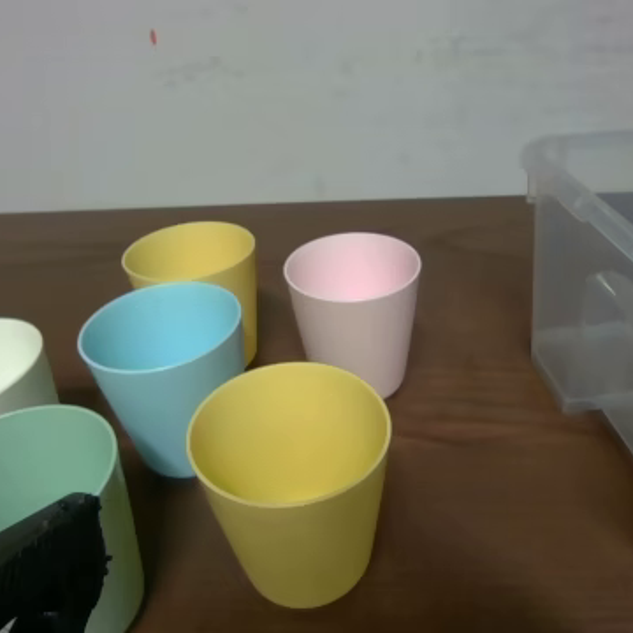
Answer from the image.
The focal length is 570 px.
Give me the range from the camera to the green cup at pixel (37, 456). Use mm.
233 millimeters
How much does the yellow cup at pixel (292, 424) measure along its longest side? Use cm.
9.7 centimeters
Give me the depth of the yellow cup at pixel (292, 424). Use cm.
25.2 centimeters
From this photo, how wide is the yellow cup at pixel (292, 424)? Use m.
0.068 meters
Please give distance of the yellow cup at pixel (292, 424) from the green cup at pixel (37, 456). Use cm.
10.5 centimeters
